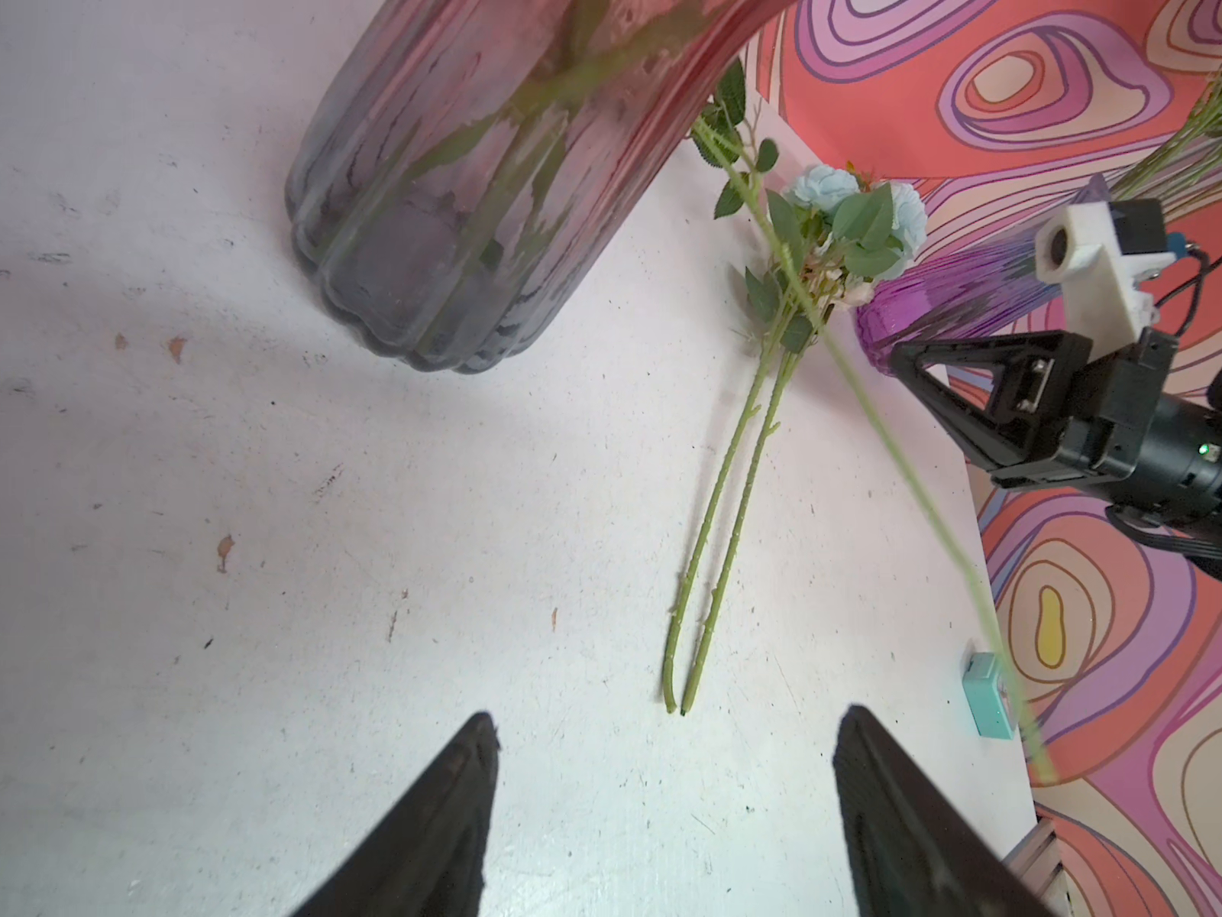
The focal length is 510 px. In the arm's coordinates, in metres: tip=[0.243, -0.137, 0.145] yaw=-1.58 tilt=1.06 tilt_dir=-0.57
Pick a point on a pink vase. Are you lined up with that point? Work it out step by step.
Pink vase: pixel (503, 119)
Going straight down, the gripper lands at: (398, 706)
Offset right in the image ≈ -0.037 m, after correcting for the viewing angle (in raw pixels, the point is right of the landing spot)
Offset up in the image ≈ 0.134 m
Image right, in the arm's axes = (cos(yaw), sin(yaw)) = (cos(-1.58), sin(-1.58)) = (-0.009, -1.000)
Image up, in the arm's axes = (-sin(yaw), cos(yaw)) = (1.000, -0.009)
Move = offset right * image right + offset up * image up = -0.037 * (-0.009, -1.000) + 0.134 * (1.000, -0.009) = (0.134, 0.036) m
New position = tip + move = (0.243, -0.137) + (0.134, 0.036) = (0.377, -0.101) m
Length of the move = sqrt(0.134^2 + 0.036^2) = 0.139 m
Lined up (within 0.02 m)? 0.139 >= 0.02, so no
